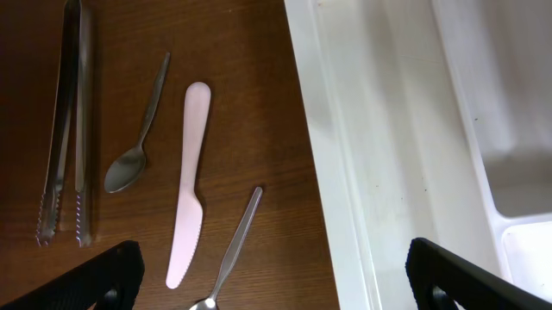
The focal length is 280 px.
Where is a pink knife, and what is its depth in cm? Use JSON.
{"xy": [198, 93], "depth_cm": 24.5}
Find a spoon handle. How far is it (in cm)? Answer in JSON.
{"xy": [159, 78], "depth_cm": 25.8}
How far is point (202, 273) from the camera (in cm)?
23.2
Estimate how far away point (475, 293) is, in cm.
6.4
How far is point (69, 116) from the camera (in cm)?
26.8
